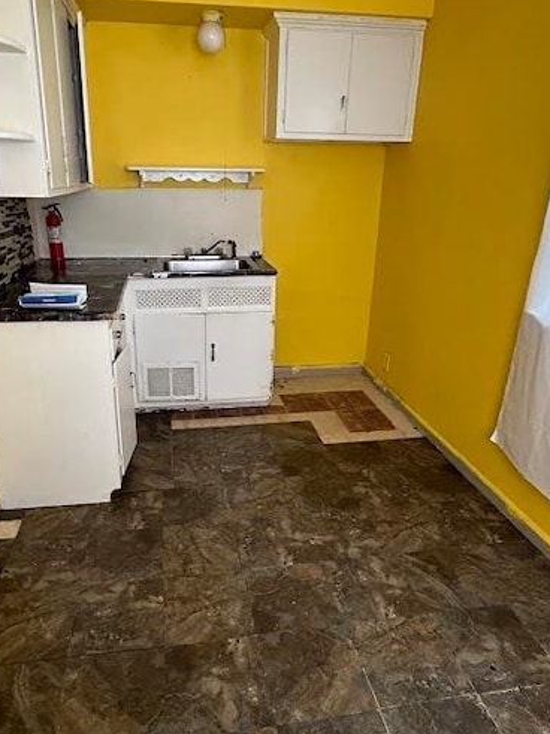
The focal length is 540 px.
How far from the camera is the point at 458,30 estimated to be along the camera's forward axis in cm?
274

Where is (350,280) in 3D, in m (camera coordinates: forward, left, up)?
(3.84, -0.52, 0.61)

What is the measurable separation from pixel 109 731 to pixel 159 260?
259 cm

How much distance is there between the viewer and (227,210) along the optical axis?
11.4 feet

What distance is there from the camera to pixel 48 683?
1555mm

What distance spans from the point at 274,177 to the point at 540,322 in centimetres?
201

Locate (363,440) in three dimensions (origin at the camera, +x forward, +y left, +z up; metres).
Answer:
(3.08, -0.49, -0.41)

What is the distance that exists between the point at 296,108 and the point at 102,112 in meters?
1.16

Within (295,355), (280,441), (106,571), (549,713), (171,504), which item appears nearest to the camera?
(549,713)

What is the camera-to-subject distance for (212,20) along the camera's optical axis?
286 centimetres

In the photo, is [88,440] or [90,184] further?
[90,184]

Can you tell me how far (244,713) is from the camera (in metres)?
1.51

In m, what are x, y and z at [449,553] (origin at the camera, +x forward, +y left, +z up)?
(2.22, -0.69, -0.75)

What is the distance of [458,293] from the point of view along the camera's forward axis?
2.79 metres

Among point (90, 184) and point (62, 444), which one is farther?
point (90, 184)

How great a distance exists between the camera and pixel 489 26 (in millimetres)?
2481

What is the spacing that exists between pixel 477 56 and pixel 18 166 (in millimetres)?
2115

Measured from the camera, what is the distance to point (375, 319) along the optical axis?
3.82 meters

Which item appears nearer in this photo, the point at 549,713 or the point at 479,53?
the point at 549,713

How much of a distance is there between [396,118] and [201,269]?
1439mm

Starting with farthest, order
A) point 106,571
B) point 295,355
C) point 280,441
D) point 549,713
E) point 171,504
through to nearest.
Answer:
1. point 295,355
2. point 280,441
3. point 171,504
4. point 106,571
5. point 549,713

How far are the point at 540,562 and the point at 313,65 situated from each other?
2694 mm

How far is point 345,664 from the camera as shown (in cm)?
170
